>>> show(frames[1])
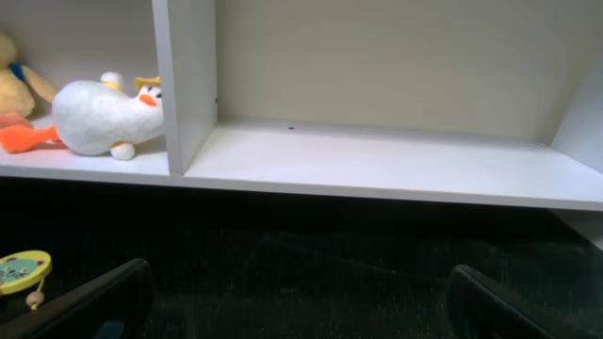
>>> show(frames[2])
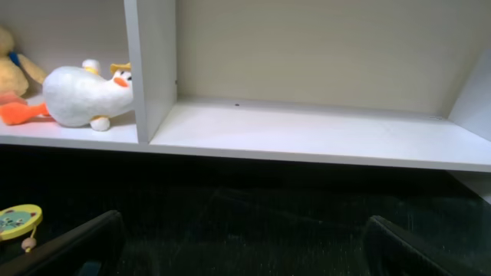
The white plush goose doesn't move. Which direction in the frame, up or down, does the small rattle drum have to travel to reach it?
Up
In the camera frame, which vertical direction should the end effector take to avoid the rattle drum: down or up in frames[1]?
Up
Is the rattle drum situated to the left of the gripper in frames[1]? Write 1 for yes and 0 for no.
1
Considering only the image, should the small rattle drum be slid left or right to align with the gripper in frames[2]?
Right
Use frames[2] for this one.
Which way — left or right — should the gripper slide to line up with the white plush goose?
Left
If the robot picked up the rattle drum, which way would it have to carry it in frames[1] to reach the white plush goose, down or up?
Up
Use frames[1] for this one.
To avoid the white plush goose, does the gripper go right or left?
Right
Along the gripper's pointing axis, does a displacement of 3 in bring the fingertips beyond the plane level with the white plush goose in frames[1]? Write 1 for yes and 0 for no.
0
